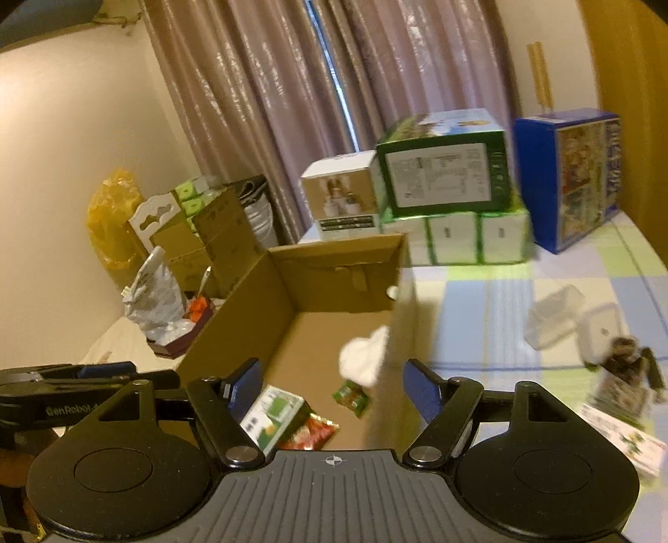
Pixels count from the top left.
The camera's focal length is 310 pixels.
Q: Depth to the point at (214, 254), please. Tell me briefly.
A: Depth: 3.9 feet.
Q: Give the depth of the point at (242, 56) relative to the camera. Tell me briefly.
A: About 4.1 feet from the camera.
Q: Which has the larger distance to the camera, the point at (564, 277) or the point at (126, 271)? Tell me briefly.
A: Farther: the point at (126, 271)
